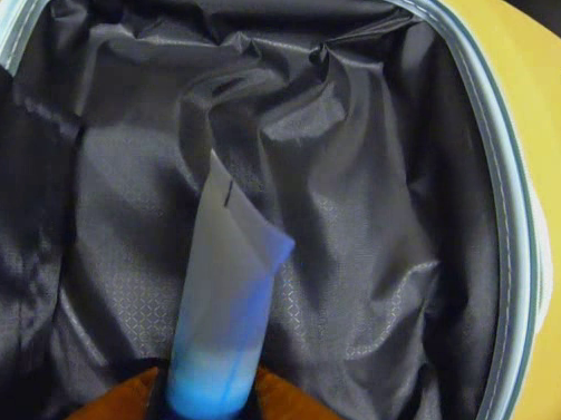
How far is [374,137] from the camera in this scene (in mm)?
203

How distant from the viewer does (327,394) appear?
0.520 ft

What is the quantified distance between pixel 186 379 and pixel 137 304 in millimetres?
50

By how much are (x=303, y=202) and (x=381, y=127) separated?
0.258ft

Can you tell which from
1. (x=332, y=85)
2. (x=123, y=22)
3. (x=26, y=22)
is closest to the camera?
(x=26, y=22)

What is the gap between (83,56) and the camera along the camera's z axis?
146 mm

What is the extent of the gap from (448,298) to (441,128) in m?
0.104

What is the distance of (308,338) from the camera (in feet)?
0.527

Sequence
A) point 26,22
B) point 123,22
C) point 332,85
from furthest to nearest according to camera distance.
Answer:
point 332,85, point 123,22, point 26,22

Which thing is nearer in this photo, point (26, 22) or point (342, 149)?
point (26, 22)

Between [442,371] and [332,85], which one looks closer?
[442,371]

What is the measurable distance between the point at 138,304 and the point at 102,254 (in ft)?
0.099

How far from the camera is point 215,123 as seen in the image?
0.561 feet

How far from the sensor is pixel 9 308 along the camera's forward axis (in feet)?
0.309

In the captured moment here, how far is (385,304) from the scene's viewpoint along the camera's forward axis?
0.587 ft

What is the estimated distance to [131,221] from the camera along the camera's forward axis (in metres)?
0.147

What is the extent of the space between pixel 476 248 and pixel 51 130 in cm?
20.4

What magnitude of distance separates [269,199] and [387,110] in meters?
0.107

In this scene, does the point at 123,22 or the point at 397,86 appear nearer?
the point at 123,22

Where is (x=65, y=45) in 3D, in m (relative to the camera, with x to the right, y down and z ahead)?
(-0.095, -0.091, 0.129)

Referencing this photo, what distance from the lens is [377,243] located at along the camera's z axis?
0.608 ft

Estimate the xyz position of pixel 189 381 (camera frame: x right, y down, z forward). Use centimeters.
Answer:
(-2.9, 6.7, 10.7)

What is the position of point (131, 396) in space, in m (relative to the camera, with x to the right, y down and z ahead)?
(-0.051, 0.077, 0.104)
